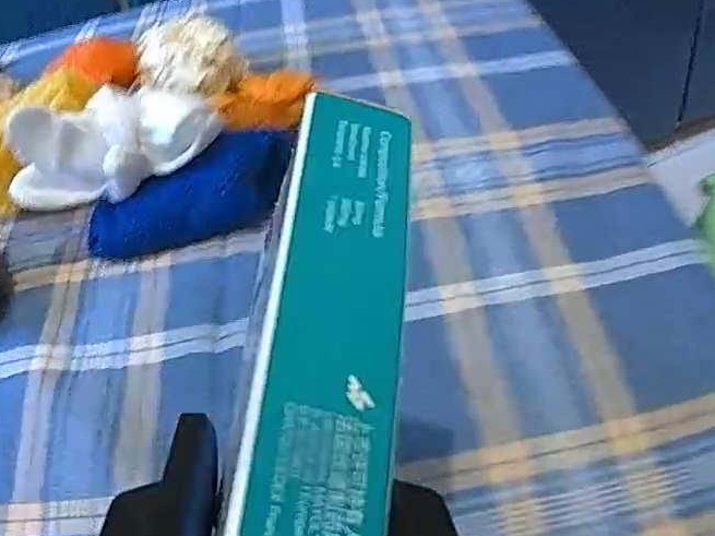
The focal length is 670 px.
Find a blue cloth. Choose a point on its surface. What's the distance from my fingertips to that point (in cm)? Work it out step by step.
Where the fingertips would meet: pixel (282, 446), depth ≈ 12.9 cm
Blue cloth: pixel (228, 187), depth ≈ 24.7 cm
Ahead = object depth − fingertip depth = 24.7 − 12.9 = 11.8 cm
Right of the fingertips ≈ -1.9 cm
Down from the fingertips ≈ -6.4 cm
Total distance = √(ahead² + right² + down²) = √(11.8² + (-1.9)² + (-6.4)²) = 13.6 cm
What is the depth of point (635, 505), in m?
0.161
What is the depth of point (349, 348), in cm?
9.0
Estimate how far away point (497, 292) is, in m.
0.225
